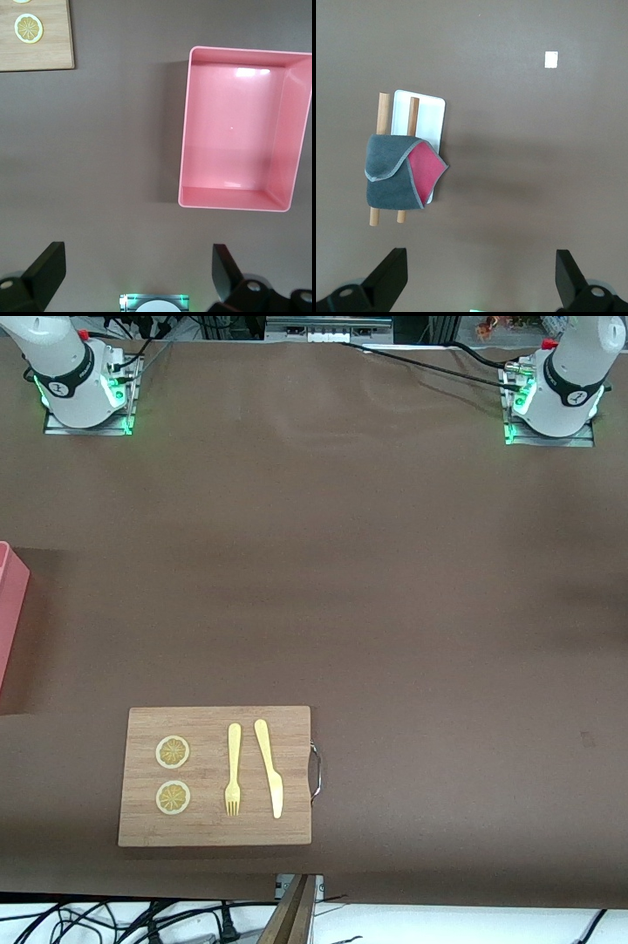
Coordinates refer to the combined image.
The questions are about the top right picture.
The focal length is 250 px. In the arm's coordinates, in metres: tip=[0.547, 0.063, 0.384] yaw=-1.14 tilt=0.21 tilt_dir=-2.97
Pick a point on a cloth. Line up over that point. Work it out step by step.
Cloth: at (393, 178)
Going straight down, the gripper lands at: (503, 135)
Error right in the image ≈ -0.184 m
Error up in the image ≈ -0.046 m
Image right, in the arm's axes = (cos(yaw), sin(yaw)) = (cos(-1.14), sin(-1.14)) = (0.418, -0.909)
Image up, in the arm's axes = (-sin(yaw), cos(yaw)) = (0.909, 0.418)
Move = error right × image right + error up × image up = -0.184 × (0.418, -0.909) + (-0.046) × (0.909, 0.418) = (-0.119, 0.148) m
Target = tip + move = (0.547, 0.063) + (-0.119, 0.148) = (0.428, 0.211) m
Distance to move = √((-0.119)² + 0.148²) = 0.190 m
Lined up before the move (within 0.02 m)? 0.190 ≥ 0.02, so no
